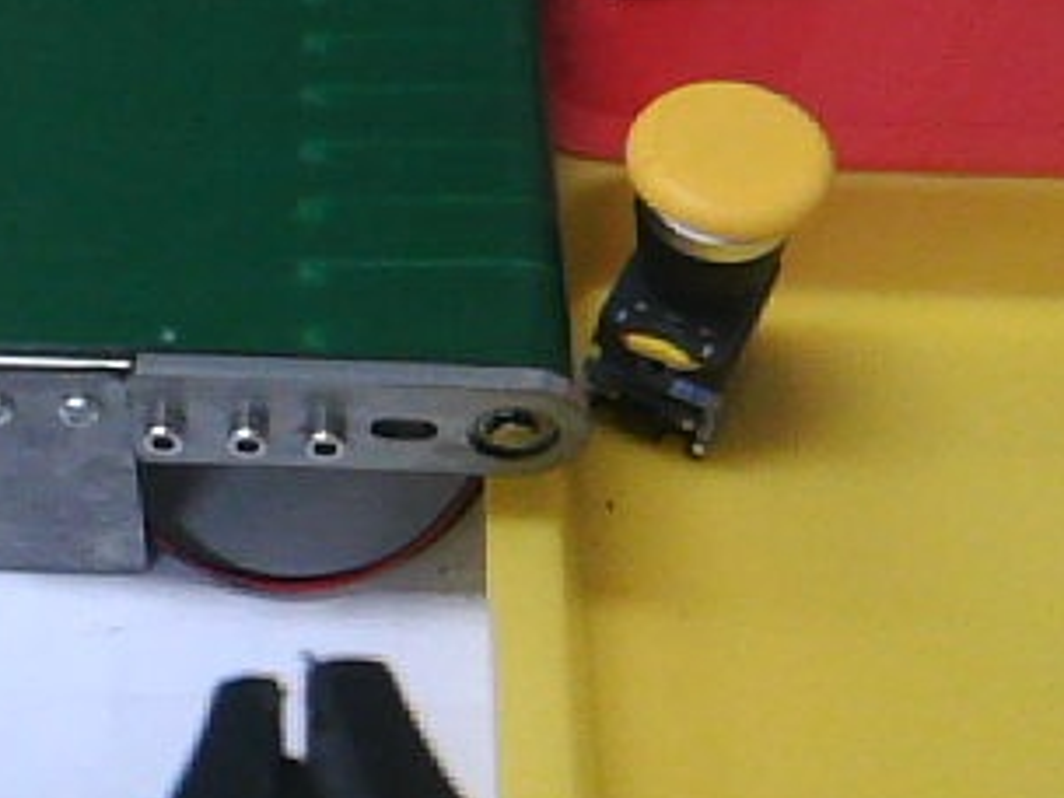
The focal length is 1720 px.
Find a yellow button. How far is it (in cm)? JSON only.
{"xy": [729, 162], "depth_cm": 31.7}
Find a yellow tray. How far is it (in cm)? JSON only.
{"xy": [964, 722], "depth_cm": 33.4}
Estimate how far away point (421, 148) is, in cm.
33.0
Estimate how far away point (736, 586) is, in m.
0.351
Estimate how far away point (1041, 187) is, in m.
0.378
